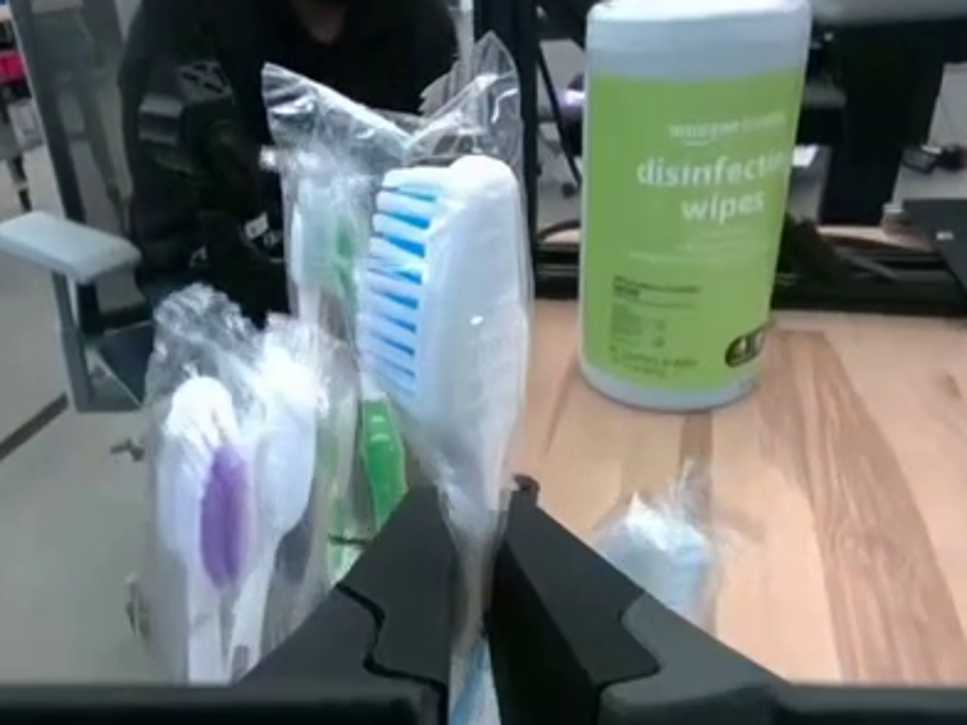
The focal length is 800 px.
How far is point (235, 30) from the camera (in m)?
0.637
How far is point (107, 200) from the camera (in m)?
1.346
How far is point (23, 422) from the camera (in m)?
2.177
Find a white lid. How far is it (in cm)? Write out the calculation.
Position in the image: (699, 18)
Opposite edges: (587, 27), (809, 13)
Span in the image = √((809 - 587)² + (27 - 13)²) = 222 px
Real span ≈ 10.1 cm
Depth = focal length · real span / span in the image = 800 · 10.1 / 222 = 36.4 cm
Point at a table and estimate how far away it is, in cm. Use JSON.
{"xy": [933, 482], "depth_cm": 38.5}
